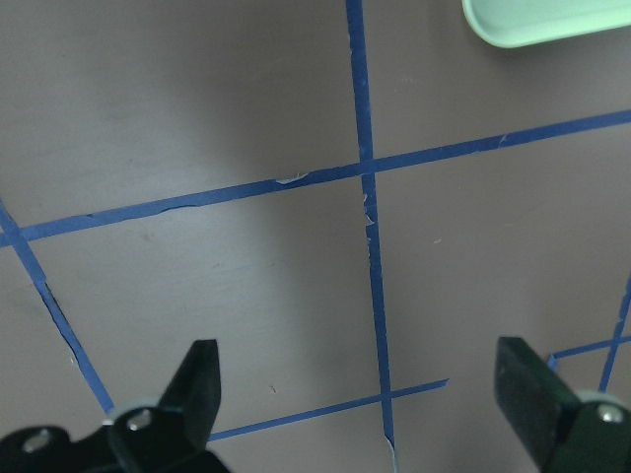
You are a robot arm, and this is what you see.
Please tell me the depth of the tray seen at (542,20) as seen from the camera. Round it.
The depth is 29 cm.
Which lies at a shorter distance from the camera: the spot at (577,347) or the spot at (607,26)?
Looks like the spot at (607,26).
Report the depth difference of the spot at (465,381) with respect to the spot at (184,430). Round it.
I'd say 34 cm.
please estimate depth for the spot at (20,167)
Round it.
I'd say 28 cm.
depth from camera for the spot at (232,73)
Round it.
Depth: 28 cm.
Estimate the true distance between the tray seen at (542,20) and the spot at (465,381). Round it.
I get 32 cm.
